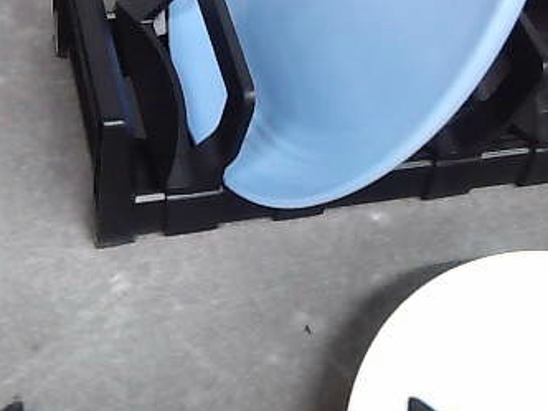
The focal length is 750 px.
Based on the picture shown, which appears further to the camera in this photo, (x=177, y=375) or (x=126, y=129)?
(x=177, y=375)

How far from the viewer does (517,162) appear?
36.6 centimetres

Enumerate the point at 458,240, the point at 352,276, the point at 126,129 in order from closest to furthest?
the point at 126,129
the point at 352,276
the point at 458,240

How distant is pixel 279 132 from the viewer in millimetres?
323

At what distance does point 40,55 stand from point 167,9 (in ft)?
0.220

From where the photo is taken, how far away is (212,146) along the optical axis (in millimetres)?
305

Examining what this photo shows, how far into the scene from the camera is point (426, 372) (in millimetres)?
305

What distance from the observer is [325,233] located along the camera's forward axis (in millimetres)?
343

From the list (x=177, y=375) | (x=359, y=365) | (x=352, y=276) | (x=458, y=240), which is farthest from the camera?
(x=458, y=240)

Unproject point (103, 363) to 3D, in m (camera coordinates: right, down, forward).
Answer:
(-0.066, 0.062, 0.285)

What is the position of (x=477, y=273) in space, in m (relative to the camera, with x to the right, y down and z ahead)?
(0.086, 0.029, 0.323)

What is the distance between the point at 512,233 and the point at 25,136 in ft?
0.761

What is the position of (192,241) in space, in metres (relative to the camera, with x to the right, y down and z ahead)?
(-0.036, 0.016, 0.325)

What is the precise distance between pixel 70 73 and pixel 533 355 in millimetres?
247

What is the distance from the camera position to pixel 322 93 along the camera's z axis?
0.304 m

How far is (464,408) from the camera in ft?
0.999

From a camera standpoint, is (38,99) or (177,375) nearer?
(177,375)

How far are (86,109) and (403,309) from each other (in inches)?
6.18

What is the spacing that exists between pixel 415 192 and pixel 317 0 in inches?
4.08

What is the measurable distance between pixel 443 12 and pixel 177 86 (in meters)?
0.134

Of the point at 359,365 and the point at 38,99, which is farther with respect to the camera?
the point at 38,99

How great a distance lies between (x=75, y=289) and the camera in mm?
300

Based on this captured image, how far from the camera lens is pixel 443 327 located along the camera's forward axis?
0.313 meters
